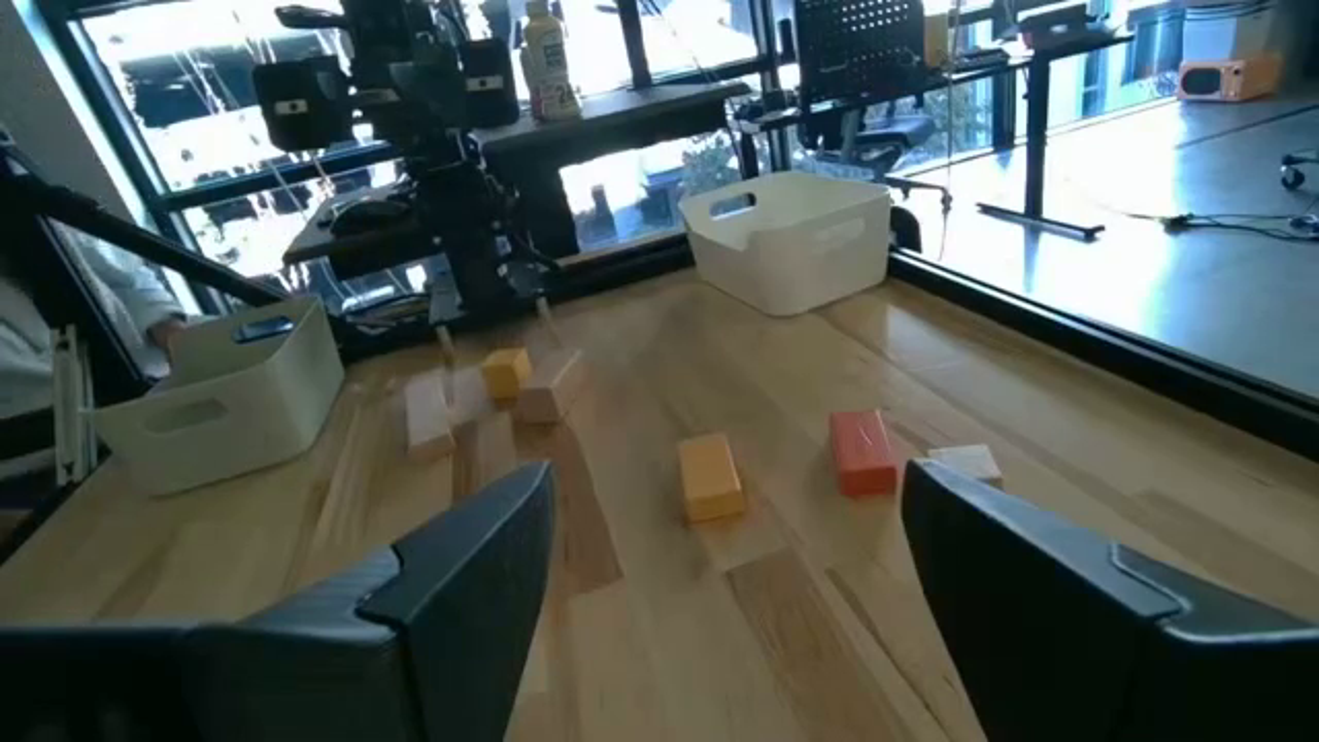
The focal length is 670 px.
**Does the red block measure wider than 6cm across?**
No.

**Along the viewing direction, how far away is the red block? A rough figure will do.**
Around 36cm.

